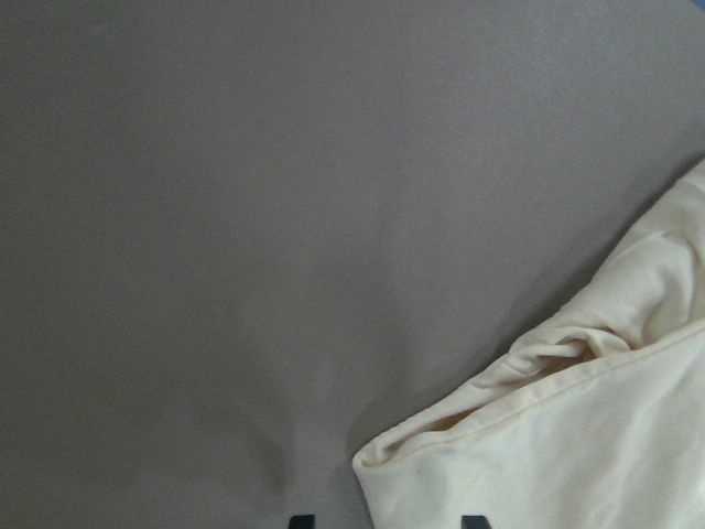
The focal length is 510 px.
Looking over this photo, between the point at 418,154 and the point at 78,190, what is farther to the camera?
the point at 418,154

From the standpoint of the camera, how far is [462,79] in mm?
185

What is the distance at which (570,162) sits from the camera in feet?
0.643

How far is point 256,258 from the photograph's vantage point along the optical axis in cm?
16.6

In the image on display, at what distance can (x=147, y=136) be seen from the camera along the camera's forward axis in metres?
0.158

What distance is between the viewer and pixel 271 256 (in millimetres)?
167

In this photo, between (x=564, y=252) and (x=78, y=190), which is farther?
(x=564, y=252)

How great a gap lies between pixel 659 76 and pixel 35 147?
0.229m

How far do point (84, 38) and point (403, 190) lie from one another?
11.0 centimetres

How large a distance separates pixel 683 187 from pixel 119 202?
0.673ft

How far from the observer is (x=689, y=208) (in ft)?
0.638

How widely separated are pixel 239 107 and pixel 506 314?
0.386 feet

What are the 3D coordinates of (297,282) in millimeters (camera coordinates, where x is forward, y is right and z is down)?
(169, -18, 5)

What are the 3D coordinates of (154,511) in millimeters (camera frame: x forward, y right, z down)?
(156, -61, 75)

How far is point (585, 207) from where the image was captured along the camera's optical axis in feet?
0.648

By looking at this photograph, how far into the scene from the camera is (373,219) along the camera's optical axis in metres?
0.176

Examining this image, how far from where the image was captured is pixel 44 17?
0.151m

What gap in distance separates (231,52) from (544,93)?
0.115m

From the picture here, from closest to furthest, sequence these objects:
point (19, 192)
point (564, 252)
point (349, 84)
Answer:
1. point (19, 192)
2. point (349, 84)
3. point (564, 252)

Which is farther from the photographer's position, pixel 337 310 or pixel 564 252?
pixel 564 252

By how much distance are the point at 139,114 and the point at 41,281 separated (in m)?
0.058

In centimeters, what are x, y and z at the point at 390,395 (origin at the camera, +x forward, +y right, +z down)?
(17.6, 1.3, 4.4)

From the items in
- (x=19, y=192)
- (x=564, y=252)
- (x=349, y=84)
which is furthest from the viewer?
(x=564, y=252)
